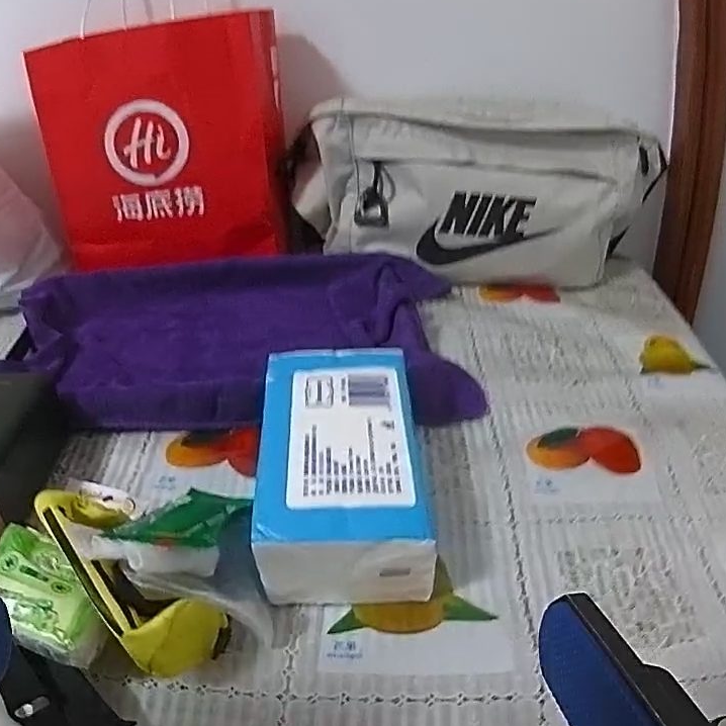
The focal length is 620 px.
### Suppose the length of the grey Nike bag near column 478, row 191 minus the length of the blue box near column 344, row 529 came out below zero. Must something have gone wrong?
yes

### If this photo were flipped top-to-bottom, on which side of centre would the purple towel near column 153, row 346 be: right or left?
left

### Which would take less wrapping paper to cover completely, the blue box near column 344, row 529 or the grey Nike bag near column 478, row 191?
the blue box

